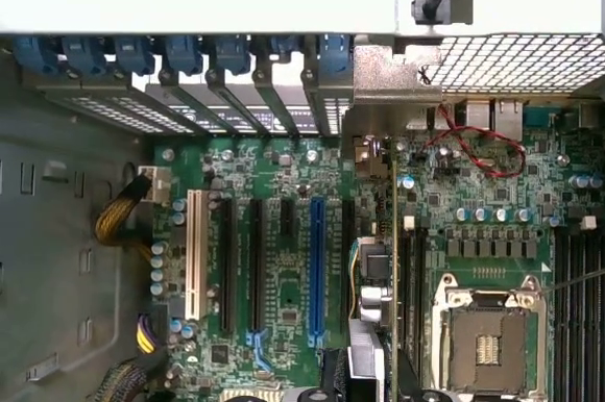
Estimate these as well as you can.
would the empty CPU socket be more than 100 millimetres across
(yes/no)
no
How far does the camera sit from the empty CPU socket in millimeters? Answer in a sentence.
Along the camera's viewing axis, the empty CPU socket is 276 millimetres out.
